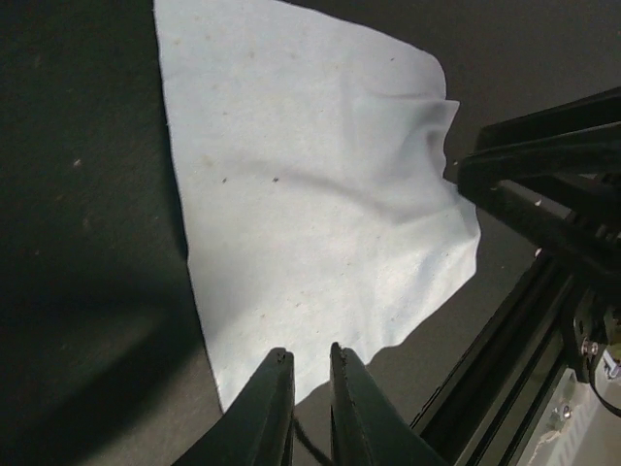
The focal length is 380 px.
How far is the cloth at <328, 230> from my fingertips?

I estimate 2 in.

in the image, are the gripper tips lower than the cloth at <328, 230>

Yes.

